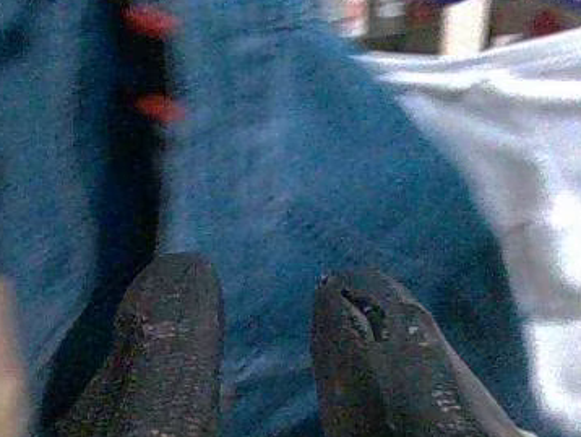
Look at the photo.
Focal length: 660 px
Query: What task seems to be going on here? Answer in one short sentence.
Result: The gripper seems to be handling blue fabric, perhaps to fold or move it.
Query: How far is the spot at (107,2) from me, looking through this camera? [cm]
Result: 25.6 centimetres
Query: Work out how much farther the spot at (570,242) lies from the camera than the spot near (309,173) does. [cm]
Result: 10.8 centimetres
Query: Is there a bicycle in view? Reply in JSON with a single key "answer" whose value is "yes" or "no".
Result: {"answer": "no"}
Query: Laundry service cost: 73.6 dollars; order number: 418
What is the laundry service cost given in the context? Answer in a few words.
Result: 73.6 dollars
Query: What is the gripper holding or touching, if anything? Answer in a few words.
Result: Blue cloth, apparently touching it
